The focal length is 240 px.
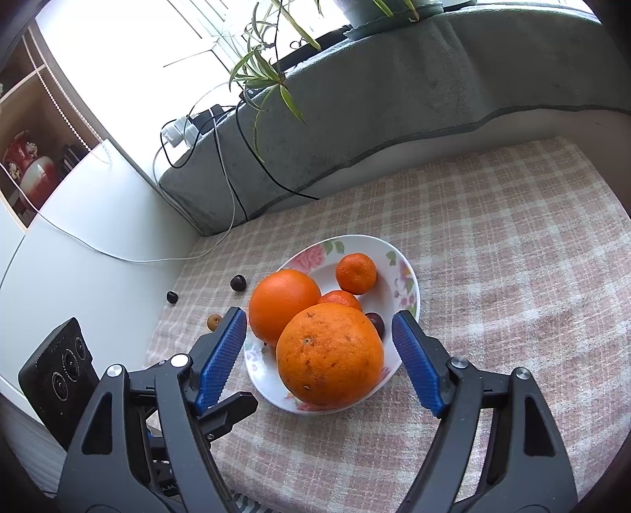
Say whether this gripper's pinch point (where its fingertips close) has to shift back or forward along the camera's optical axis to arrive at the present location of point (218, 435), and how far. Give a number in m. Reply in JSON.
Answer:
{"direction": "back", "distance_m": 0.027}

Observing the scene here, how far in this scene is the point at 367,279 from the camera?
20.4 cm

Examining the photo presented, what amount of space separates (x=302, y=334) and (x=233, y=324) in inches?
2.23

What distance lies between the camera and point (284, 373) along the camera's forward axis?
139mm

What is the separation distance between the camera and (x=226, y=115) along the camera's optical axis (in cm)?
35.1

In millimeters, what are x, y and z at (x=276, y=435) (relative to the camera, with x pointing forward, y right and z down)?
(176, -38, 174)

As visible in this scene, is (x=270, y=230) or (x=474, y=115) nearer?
(x=474, y=115)

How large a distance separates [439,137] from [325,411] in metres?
0.336

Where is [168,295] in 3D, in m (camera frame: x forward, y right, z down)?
(0.462, -0.331, 0.101)

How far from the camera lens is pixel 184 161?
0.410 m

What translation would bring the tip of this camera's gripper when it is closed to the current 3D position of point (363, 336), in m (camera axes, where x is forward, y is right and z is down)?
(0.006, 0.026, 0.014)

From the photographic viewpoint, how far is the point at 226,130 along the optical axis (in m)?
0.347

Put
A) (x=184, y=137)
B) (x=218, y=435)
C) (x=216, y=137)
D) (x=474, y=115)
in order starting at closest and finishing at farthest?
1. (x=218, y=435)
2. (x=474, y=115)
3. (x=216, y=137)
4. (x=184, y=137)

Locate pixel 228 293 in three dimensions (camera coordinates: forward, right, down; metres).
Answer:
(0.370, -0.143, 0.071)

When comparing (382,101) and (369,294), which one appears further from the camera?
(382,101)

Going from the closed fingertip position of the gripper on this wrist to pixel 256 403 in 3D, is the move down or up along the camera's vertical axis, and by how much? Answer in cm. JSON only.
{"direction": "down", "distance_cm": 5.8}

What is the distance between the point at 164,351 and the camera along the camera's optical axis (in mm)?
371

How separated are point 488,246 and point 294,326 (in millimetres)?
188

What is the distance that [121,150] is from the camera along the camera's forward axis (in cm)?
41.8

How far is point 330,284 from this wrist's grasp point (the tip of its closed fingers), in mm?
128

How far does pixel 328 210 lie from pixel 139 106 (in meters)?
0.610

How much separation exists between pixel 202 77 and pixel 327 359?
1.047 m

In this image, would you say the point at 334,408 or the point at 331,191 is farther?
the point at 331,191

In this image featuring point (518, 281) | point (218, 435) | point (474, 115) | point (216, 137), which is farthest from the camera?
point (216, 137)

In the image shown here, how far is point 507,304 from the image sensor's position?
14.6cm

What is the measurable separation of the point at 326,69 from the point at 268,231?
0.279 meters

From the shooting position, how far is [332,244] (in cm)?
26.4
